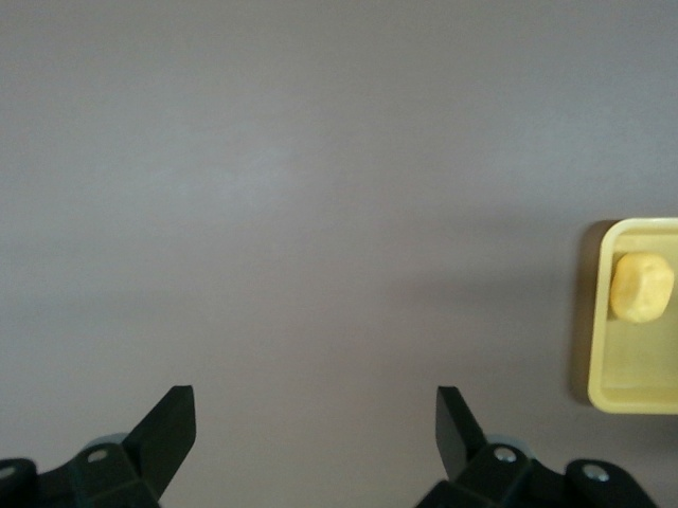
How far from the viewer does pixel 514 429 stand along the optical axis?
585 millimetres

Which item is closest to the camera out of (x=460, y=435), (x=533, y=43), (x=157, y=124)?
(x=460, y=435)

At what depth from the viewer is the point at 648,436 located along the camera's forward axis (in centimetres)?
57.4

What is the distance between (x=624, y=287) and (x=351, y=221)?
0.359 metres

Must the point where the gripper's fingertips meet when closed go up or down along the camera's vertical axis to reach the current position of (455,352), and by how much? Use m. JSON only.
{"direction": "down", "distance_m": 0.070}

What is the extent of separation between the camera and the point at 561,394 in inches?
22.56

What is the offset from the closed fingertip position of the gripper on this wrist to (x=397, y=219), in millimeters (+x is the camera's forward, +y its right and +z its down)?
(386, 85, -114)

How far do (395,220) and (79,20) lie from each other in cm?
49.2

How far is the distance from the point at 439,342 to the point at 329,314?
15.7cm

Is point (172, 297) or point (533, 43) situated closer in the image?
point (533, 43)

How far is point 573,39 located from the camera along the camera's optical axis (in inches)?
19.72

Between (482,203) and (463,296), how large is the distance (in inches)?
5.04

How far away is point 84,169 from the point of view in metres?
0.565

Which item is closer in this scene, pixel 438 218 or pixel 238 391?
pixel 438 218

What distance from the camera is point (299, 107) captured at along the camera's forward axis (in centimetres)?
53.5

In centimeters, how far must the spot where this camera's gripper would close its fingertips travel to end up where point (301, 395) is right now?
45.8

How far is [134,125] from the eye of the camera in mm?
551

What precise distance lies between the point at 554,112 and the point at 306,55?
0.324 metres

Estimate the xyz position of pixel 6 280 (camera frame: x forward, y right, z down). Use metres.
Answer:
(0.597, -0.492, 0.033)

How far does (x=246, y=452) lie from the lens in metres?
0.617

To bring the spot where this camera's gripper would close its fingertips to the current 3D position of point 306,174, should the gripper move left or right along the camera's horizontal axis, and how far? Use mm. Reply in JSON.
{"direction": "left", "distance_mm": 37}

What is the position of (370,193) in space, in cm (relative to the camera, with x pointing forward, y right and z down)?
(54.7, 3.7, -8.7)

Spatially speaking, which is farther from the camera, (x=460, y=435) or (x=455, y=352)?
(x=455, y=352)

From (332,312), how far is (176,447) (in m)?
0.444

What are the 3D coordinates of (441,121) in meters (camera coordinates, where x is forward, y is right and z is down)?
(0.527, 0.127, -0.177)

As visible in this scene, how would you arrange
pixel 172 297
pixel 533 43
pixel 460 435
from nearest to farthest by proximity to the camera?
1. pixel 460 435
2. pixel 533 43
3. pixel 172 297

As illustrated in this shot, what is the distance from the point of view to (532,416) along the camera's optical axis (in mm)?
581
